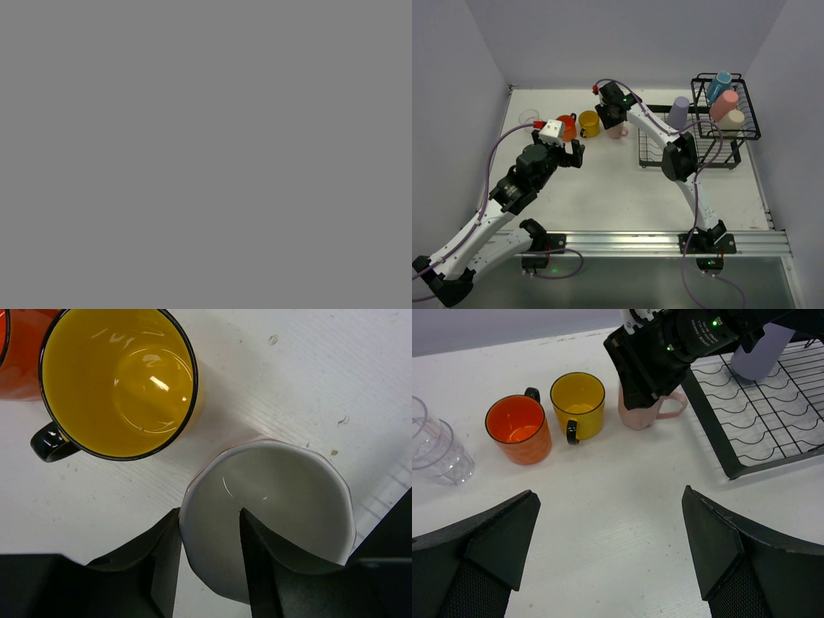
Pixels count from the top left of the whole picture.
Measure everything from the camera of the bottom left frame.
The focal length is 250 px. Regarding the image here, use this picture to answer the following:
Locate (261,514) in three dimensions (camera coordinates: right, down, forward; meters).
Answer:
(0.035, 0.032, 0.173)

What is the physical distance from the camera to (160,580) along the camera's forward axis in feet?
0.273

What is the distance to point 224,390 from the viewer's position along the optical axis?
207 mm

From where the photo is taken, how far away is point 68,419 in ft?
0.473

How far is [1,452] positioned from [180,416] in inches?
6.68

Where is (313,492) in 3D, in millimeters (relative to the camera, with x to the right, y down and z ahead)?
(56, 13, 138)

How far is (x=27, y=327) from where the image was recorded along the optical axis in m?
0.146

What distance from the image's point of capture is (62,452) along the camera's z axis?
0.163m

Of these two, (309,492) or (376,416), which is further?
(376,416)

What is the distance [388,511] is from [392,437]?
0.067 m

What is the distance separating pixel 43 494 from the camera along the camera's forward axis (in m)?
0.238

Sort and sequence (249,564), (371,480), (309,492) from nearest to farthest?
1. (249,564)
2. (309,492)
3. (371,480)

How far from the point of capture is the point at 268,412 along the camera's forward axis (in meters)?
0.210

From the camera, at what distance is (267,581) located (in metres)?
0.064

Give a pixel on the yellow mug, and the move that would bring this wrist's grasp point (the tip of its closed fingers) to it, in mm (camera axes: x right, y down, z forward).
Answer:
(116,380), offset (-73, -86, 48)

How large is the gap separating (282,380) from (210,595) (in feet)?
0.711

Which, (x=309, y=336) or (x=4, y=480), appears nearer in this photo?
(x=309, y=336)

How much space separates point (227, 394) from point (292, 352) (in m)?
0.061
